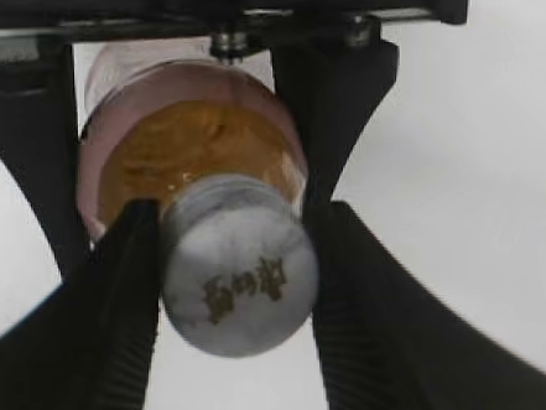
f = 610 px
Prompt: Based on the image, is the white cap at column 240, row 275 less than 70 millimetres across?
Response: Yes

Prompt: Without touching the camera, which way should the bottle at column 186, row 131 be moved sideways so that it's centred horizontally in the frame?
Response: Right

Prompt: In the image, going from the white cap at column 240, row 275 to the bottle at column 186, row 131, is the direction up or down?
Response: Up

